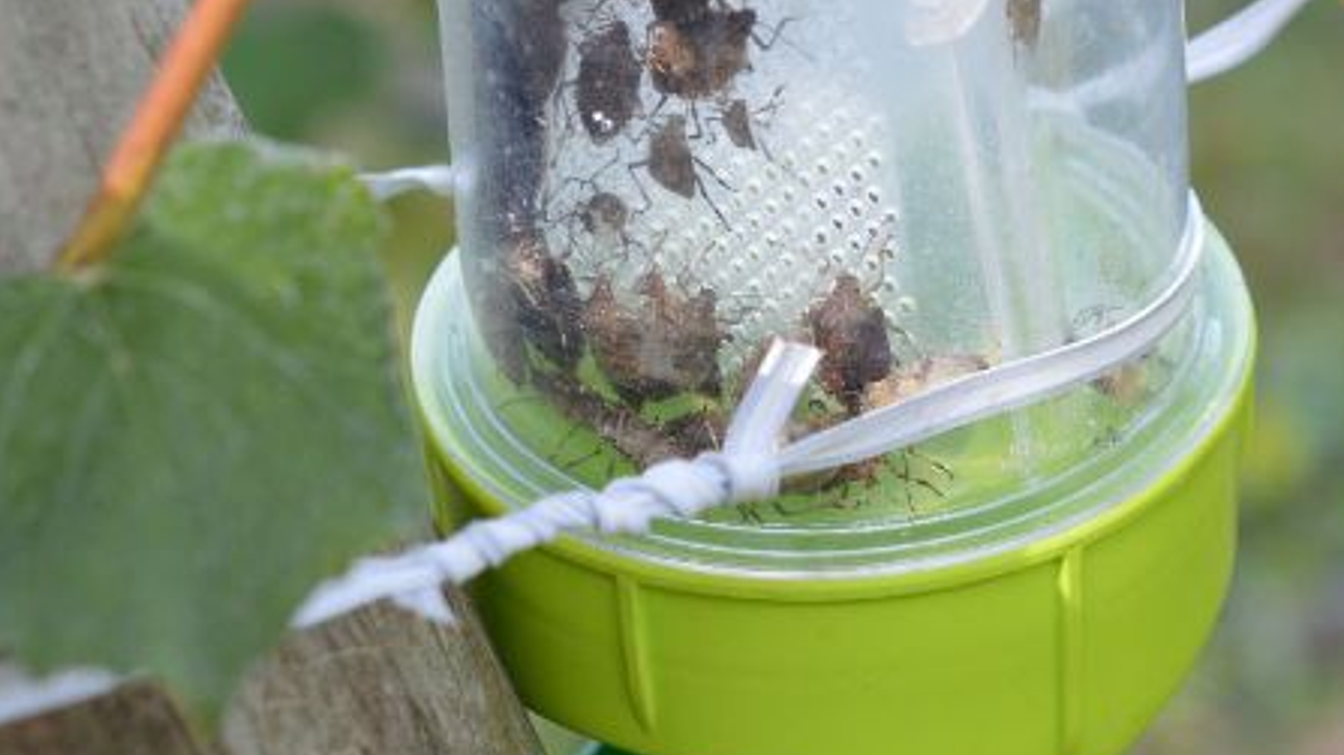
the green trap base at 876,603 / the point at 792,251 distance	3.9 centimeters.
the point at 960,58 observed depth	48.6 centimeters.
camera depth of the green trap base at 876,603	46.3 centimeters.
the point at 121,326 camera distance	38.4 centimeters.
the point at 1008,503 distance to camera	47.4 centimeters.
